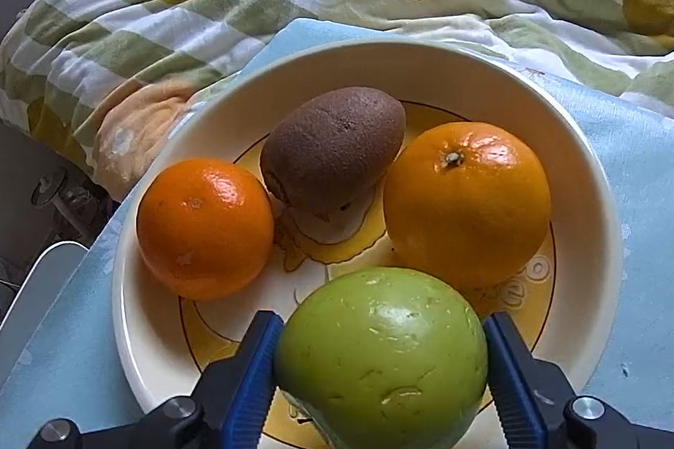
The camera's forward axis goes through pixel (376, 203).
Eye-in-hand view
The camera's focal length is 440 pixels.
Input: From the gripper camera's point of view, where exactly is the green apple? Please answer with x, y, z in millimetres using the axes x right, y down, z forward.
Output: (1, 33, 89)
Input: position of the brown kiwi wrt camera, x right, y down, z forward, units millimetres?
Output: (-17, -25, 166)
